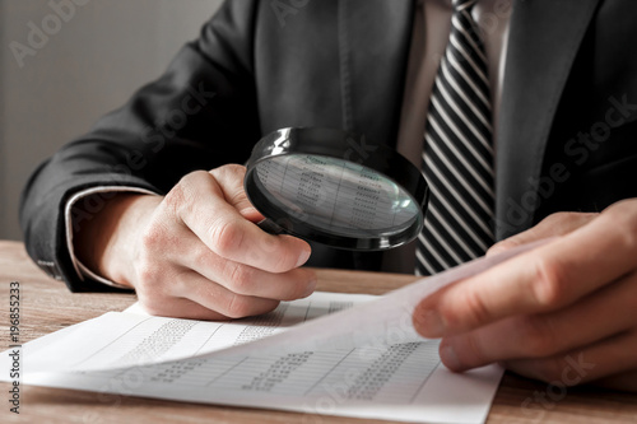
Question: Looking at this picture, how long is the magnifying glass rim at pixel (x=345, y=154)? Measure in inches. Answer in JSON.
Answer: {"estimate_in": 3.6}

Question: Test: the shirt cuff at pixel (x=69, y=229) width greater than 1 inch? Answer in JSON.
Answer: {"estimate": true}

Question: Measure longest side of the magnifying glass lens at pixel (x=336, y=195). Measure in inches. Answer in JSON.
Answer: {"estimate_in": 3.6}

